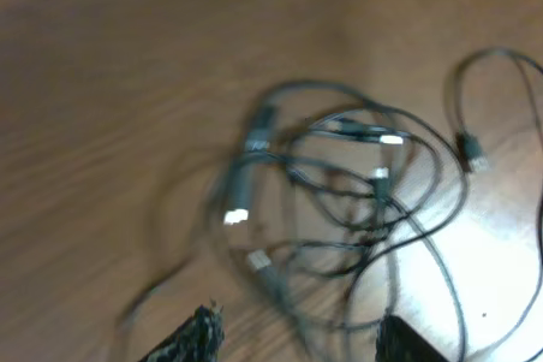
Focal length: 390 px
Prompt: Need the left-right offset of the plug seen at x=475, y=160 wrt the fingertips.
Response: Should be 5.7 in right.

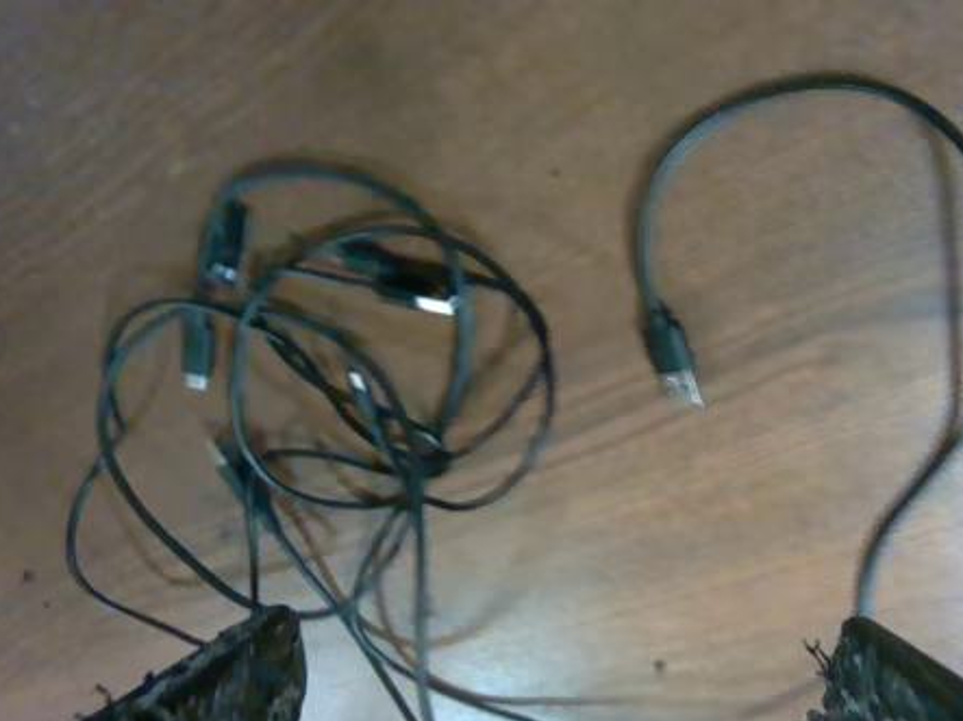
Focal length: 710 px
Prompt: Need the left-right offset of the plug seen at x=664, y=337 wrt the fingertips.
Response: Should be 1.2 in right.

